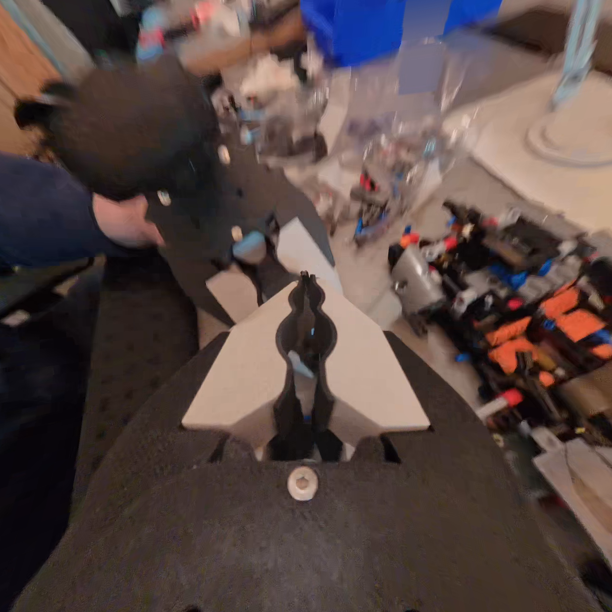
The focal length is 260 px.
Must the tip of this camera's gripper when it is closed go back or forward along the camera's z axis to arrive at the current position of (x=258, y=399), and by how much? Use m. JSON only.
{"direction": "back", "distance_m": 0.083}

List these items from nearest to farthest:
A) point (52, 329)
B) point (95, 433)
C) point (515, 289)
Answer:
1. point (515, 289)
2. point (95, 433)
3. point (52, 329)

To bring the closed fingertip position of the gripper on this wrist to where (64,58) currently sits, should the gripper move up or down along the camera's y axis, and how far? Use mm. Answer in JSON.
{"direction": "up", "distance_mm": 2793}

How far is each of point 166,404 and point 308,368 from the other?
130mm

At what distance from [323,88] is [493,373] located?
0.352m

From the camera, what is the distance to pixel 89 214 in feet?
0.779

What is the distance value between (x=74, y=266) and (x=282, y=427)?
0.500m

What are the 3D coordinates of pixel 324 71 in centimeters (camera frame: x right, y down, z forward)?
(3.3, -41.2, 45.2)

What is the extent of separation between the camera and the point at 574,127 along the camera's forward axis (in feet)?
0.811

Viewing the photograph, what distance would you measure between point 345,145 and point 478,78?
20.5 cm

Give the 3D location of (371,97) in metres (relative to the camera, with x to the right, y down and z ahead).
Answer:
(0.094, -0.299, 0.367)

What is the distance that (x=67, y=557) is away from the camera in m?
0.043

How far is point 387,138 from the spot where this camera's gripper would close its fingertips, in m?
0.266

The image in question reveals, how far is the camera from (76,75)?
2.980 m

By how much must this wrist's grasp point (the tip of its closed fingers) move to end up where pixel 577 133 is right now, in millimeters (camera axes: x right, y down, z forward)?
(257, -149, 91)

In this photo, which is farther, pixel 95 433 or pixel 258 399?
pixel 95 433

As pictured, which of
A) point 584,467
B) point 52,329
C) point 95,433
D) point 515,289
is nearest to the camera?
point 584,467

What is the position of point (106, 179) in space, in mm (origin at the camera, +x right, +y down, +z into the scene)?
(-54, -34, 69)

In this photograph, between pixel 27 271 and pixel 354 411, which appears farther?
pixel 27 271

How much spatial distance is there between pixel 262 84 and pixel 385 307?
1.696 ft

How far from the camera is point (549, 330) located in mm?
147

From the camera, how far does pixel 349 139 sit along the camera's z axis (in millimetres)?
331

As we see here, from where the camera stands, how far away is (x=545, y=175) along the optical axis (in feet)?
0.780

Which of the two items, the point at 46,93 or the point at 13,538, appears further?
the point at 13,538

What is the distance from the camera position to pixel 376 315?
212 millimetres

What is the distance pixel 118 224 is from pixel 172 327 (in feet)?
0.346

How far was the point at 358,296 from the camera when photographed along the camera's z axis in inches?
8.84
